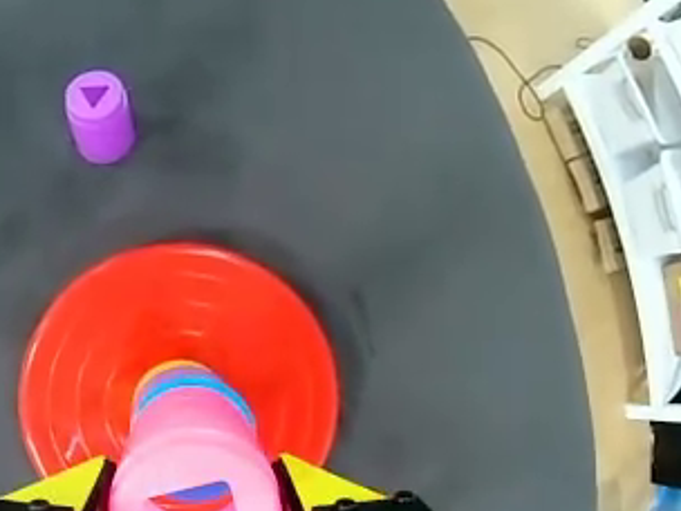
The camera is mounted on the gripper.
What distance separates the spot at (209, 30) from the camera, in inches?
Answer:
It's 11.2 in away.
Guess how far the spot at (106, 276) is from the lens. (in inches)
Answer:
Estimated at 8.4 in.
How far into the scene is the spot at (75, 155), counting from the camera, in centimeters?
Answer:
24.0 cm, roughly.
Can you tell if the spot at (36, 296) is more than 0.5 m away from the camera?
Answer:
Nope
